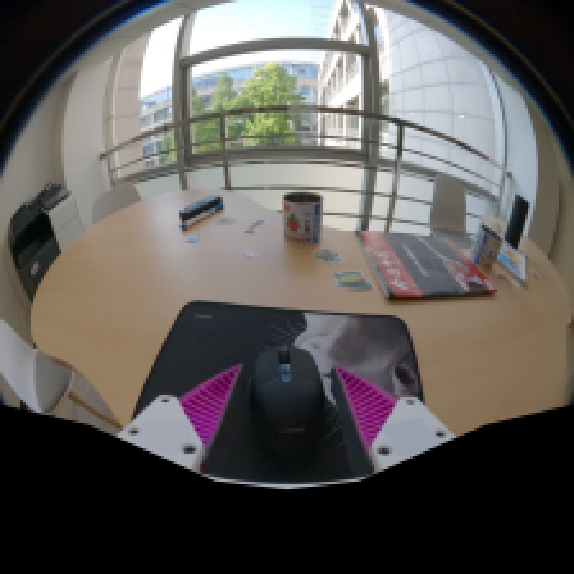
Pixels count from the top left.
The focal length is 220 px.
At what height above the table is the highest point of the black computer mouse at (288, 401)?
It reaches 4.4 centimeters.
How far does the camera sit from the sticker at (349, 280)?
33.3 centimeters.
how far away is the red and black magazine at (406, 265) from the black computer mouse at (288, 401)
I get 31.6 centimeters.
